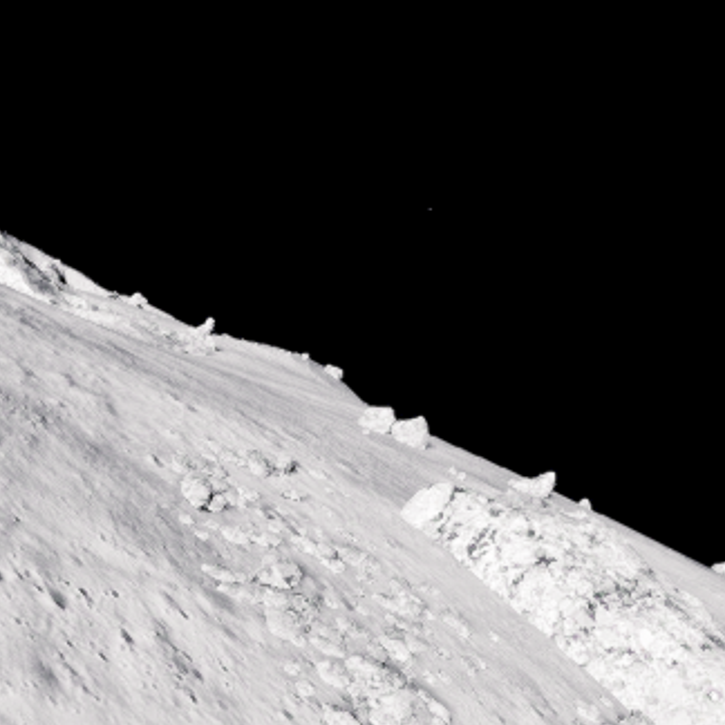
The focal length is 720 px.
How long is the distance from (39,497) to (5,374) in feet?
30.1

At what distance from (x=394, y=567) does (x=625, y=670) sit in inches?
379

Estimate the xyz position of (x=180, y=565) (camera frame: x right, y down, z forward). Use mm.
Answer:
(-5143, 5765, 22067)

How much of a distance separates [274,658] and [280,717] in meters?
2.02

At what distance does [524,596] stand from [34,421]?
66.1ft

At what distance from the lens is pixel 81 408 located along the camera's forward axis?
2944cm

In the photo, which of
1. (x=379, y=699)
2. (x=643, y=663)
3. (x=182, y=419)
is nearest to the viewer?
(x=379, y=699)

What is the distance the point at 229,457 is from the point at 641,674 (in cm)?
1842

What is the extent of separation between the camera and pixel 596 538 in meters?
33.7

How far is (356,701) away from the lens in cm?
2015

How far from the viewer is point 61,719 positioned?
1501 cm

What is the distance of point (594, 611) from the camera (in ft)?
97.5

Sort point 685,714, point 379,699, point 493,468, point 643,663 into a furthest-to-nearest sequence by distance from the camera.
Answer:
1. point 493,468
2. point 643,663
3. point 685,714
4. point 379,699

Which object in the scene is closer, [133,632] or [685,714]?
[133,632]

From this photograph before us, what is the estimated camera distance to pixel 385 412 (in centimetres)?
6743

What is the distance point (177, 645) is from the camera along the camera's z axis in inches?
738

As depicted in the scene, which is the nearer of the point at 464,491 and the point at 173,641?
the point at 173,641

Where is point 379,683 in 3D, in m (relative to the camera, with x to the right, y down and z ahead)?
(0.60, 8.84, 20.97)

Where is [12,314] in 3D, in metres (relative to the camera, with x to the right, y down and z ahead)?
(-18.20, -2.71, 39.54)

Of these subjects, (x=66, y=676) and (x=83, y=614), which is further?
(x=83, y=614)

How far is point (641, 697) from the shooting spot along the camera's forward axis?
27.2 metres

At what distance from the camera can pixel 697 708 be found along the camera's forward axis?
26270mm

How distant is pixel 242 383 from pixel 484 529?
105 ft
